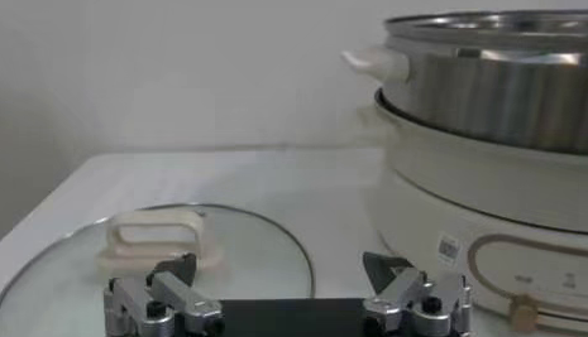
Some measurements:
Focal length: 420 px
estimated 3D distance, the cover @ (81, 293) to the point at (41, 239) ... 130 mm
the cover @ (81, 293) distance from viewpoint ... 360 mm
the point at (312, 277) z-depth ... 389 mm
the point at (507, 8) observed depth ... 644 mm
the point at (320, 215) or the point at (259, 114) in front ... the point at (320, 215)
the point at (41, 239) depth ... 445 mm
